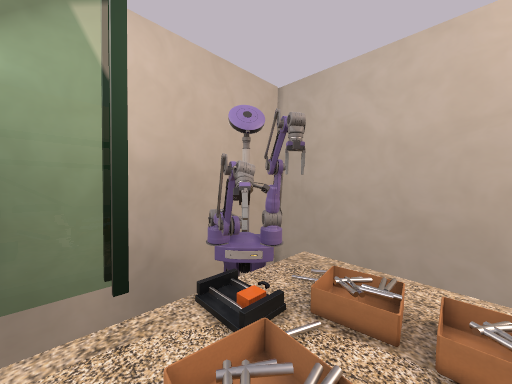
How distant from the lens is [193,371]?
0.419m

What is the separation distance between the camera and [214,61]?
2331 mm

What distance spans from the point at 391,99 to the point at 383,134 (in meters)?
0.342

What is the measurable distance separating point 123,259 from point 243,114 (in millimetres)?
1042

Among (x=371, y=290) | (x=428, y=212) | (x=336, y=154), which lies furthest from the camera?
(x=336, y=154)

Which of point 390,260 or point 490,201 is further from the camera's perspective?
point 390,260

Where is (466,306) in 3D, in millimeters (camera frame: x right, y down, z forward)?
(615, 335, 618)

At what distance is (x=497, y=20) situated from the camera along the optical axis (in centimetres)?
160.6

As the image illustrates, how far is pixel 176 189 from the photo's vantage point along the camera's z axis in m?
2.086

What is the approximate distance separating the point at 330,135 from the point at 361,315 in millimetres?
2294

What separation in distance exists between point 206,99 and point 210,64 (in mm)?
391

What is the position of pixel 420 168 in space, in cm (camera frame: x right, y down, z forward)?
(151.9, -21.7, 195.1)

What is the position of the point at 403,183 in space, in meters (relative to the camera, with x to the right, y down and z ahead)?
(1.428, -0.082, 2.046)

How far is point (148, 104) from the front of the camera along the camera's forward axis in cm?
187.7

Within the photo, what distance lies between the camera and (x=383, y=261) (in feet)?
7.147

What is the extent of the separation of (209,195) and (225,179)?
28.4cm

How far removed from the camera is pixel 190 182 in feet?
7.176

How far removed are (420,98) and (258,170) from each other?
184.0 centimetres

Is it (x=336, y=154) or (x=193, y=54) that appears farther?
(x=336, y=154)

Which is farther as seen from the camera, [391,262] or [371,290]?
[391,262]

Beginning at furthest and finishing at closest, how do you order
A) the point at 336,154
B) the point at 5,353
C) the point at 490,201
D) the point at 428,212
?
the point at 336,154 → the point at 428,212 → the point at 490,201 → the point at 5,353

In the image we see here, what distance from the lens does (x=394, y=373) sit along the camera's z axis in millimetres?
484

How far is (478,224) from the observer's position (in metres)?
1.693
